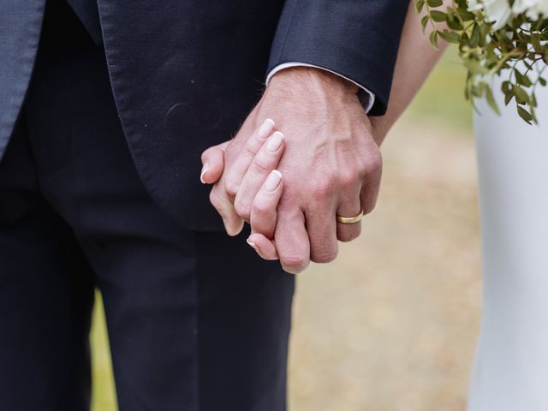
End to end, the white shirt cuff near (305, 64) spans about 8 centimeters.
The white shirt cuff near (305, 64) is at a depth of 89 centimeters.
